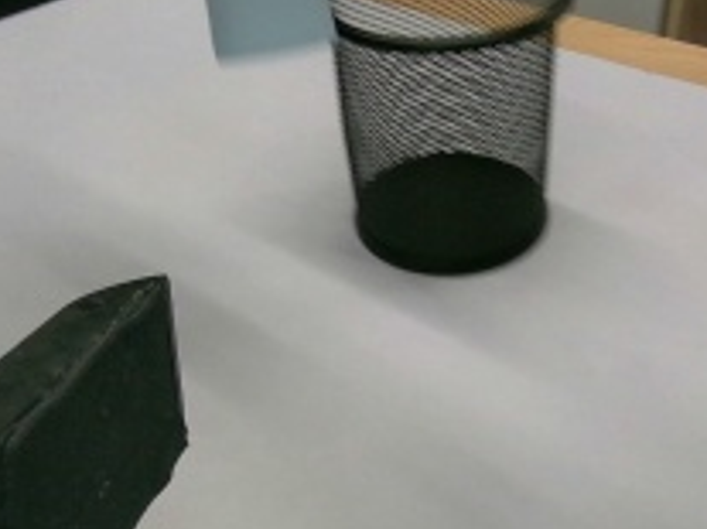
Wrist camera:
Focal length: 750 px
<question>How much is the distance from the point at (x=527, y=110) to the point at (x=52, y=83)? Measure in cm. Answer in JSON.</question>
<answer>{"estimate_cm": 31.5}</answer>
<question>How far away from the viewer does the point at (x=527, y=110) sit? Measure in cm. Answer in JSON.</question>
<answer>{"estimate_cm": 25.5}</answer>
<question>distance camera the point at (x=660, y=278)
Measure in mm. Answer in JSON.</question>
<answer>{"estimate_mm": 275}</answer>
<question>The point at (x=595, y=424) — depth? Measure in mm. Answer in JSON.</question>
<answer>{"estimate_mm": 227}</answer>
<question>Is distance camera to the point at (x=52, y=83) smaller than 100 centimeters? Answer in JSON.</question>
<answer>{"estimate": true}</answer>
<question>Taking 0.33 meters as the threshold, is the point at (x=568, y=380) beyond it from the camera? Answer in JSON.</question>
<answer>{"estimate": false}</answer>
